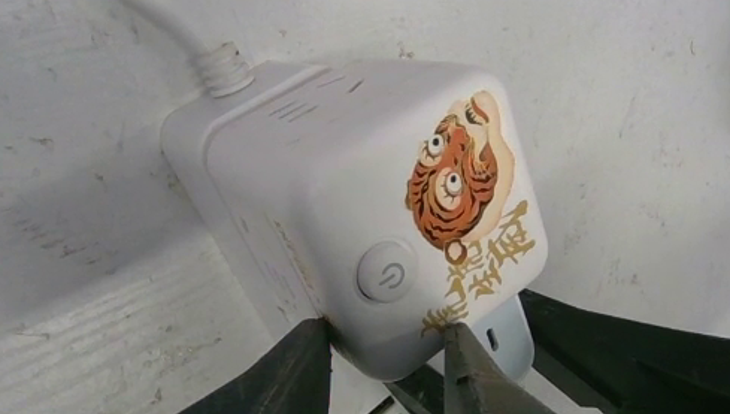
- Camera distance of the point at (126, 360)? In inches, please. Answer in JSON.
- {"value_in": 7.8}
- The point at (12, 90) is how far from the camera? In inches, please. Answer in JSON.
- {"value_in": 6.8}
- The point at (669, 35) is how far from the camera? In inches, please. Answer in JSON.
- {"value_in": 12.3}
- Where along the depth axis is the point at (250, 42), counting from the camera? In inches, please. Answer in JSON.
- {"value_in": 8.0}
- Depth reading at the point at (691, 6)? In inches, please. Answer in JSON.
- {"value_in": 12.5}
- What's the distance to the point at (69, 100) from the camera position? In inches, please. Answer in JSON.
- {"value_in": 7.0}
- For this image, determine the depth of the point at (151, 241). In inches, please. Answer in JSON.
- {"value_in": 7.8}
- Based on this photo, what's the distance between the point at (12, 90) and the point at (250, 42)? In inches, please. Answer in JSON.
- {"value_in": 2.6}
